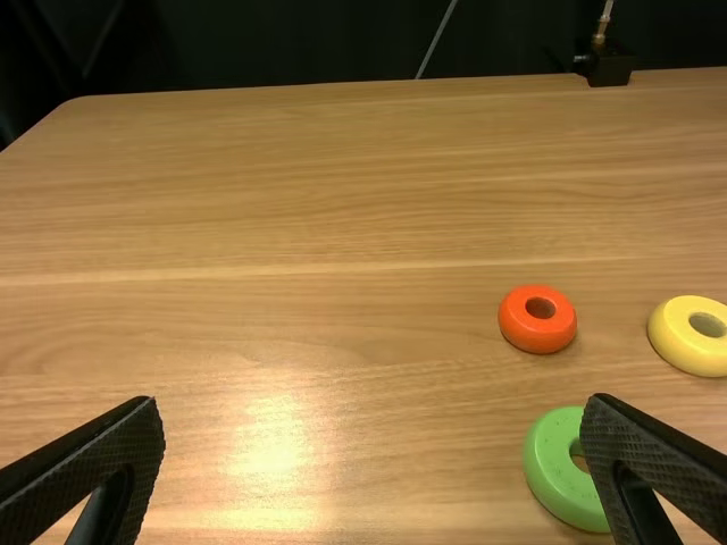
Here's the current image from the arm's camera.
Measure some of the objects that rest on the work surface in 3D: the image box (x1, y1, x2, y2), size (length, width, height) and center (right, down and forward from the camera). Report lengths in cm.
- red ring: [499, 285, 577, 354], [3.9, 3.9, 2.0], [9.8, 3.0, 25.5] cm

